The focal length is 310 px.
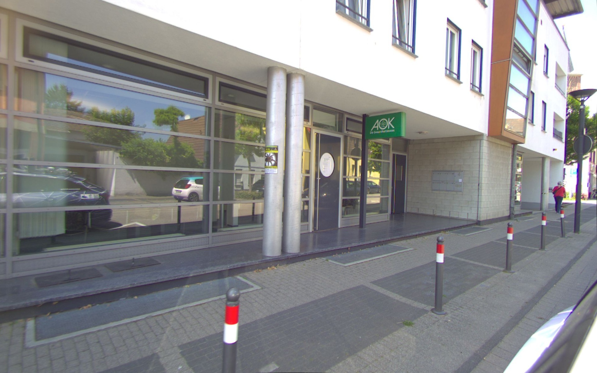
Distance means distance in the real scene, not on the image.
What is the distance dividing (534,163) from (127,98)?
81.1 ft

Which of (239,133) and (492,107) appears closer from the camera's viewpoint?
(239,133)

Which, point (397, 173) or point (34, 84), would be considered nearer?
point (34, 84)

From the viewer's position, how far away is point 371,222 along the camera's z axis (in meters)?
8.73

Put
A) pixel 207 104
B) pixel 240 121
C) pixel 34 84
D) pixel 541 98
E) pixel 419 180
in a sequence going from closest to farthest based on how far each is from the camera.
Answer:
pixel 34 84, pixel 207 104, pixel 240 121, pixel 419 180, pixel 541 98

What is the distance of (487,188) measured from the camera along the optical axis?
10.5 metres

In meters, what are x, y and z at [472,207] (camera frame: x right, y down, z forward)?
(6.07, 0.79, 10.52)

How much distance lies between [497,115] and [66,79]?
37.8ft

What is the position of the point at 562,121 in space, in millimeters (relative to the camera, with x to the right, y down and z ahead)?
(17256, -3786, 19864)

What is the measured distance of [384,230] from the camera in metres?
7.59

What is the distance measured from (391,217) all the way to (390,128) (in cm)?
369

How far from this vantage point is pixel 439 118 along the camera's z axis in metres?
8.42

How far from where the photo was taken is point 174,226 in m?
7.31

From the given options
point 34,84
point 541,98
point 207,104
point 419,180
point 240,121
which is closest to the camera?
point 34,84

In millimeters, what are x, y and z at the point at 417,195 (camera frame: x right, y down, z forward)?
(4797, 455, 12033)

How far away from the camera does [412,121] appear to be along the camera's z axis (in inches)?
346

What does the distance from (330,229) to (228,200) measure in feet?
8.23

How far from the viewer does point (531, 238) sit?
8225 mm

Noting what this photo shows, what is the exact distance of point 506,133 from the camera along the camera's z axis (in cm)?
1027

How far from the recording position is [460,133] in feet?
35.3

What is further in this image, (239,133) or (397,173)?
(397,173)

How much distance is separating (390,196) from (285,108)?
7764 mm

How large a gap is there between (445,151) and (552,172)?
14.3m
